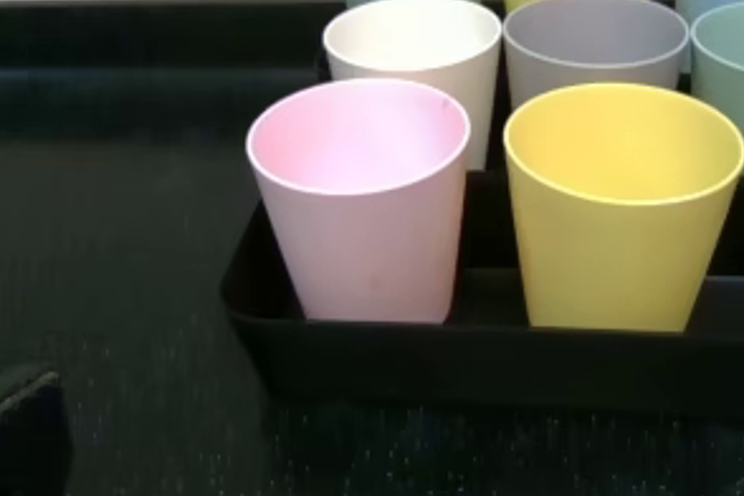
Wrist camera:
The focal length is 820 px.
Query: A curtain drawn across the picture starting from the left side would cover which first, the pink cup at pixel [358, 142] or the yellow cup at pixel [626, 155]?
Result: the pink cup
Query: To carry something from the pink cup at pixel [358, 142] over to the yellow cup at pixel [626, 155], which direction in the camera image does the arm travel, left or right?
Result: right
